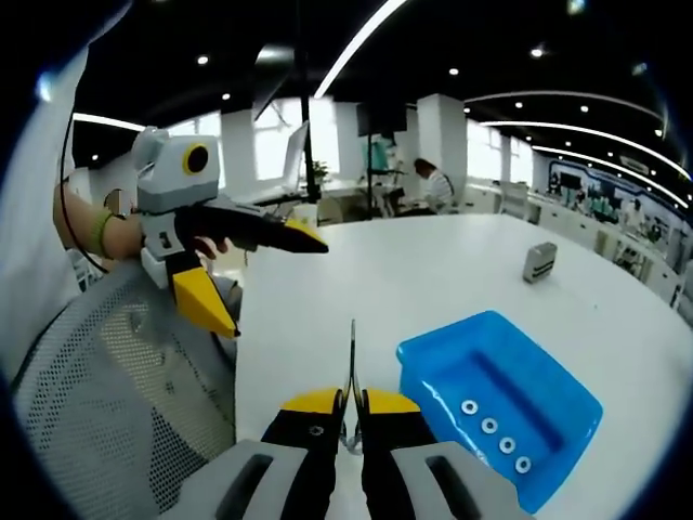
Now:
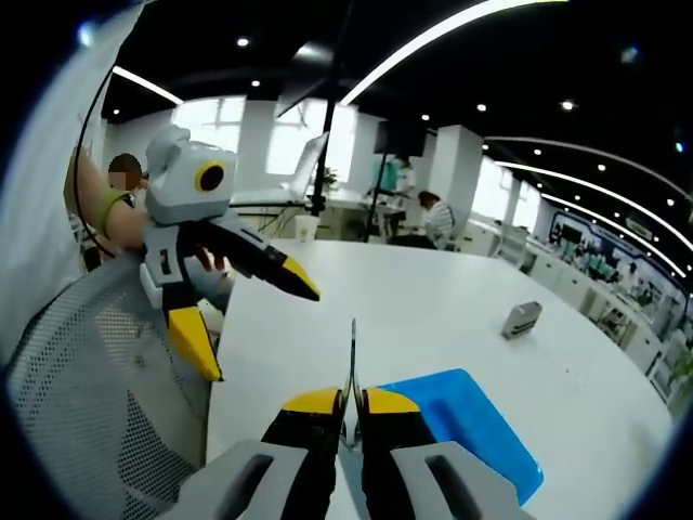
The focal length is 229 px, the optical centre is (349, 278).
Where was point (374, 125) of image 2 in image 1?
[352, 110]
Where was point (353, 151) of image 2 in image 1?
[338, 140]
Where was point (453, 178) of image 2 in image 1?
[442, 147]
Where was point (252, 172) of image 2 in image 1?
[243, 182]
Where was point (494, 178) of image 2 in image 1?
[482, 139]
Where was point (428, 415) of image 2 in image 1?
[465, 368]
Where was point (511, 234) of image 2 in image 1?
[511, 191]
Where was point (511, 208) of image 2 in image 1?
[506, 166]
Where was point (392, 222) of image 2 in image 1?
[391, 201]
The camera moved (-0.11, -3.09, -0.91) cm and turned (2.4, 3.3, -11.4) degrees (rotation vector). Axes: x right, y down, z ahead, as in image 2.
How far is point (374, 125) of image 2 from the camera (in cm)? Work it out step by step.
Match in image 1: (352, 110)
Lens distortion: too large to triangulate
Depth ~ 368.7 cm
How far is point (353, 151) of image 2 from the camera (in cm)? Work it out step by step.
Match in image 1: (338, 140)
Lens distortion: too large to triangulate
Depth ~ 384.6 cm
